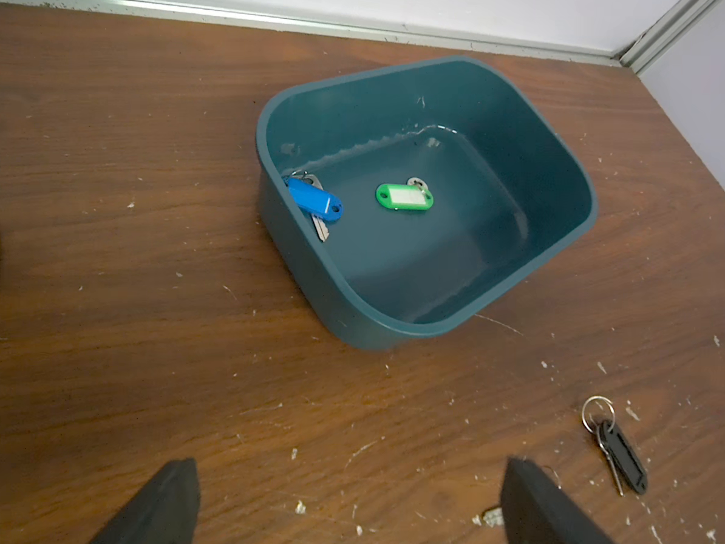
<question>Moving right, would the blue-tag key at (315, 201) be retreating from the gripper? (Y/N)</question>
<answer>N</answer>
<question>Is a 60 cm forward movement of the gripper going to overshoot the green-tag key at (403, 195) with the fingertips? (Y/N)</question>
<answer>Y</answer>
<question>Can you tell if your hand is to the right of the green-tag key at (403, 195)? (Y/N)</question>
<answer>N</answer>
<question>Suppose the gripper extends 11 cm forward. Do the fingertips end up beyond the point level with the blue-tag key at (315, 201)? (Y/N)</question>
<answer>N</answer>
